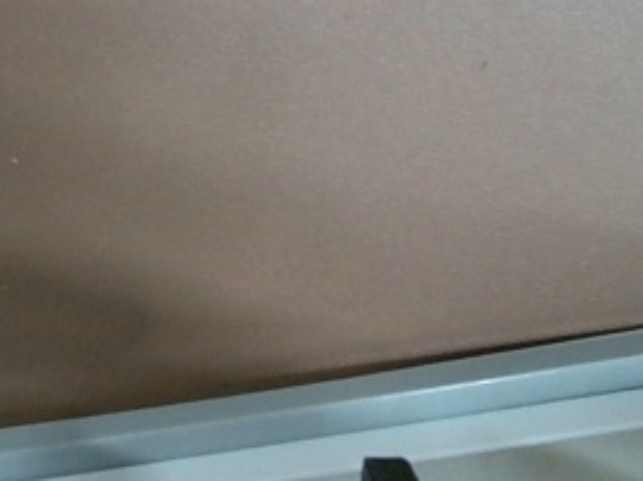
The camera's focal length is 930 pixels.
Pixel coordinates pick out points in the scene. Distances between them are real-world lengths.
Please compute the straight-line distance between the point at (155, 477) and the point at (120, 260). Roughly 4.8 cm in a straight line.
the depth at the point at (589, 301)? Approximately 22.6 cm.
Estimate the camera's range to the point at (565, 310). It's 22.6 cm away.
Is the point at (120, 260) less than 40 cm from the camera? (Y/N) Y
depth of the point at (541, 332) About 22.7 cm.
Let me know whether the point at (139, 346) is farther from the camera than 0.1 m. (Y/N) Y
